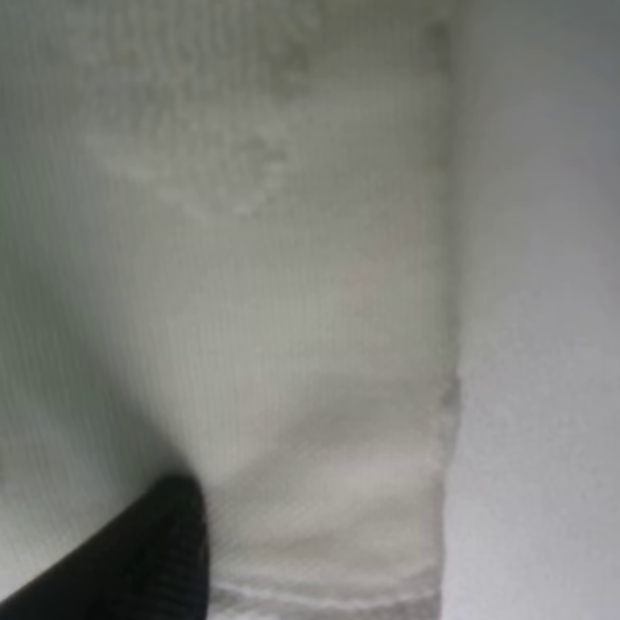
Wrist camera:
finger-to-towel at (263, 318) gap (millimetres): 40
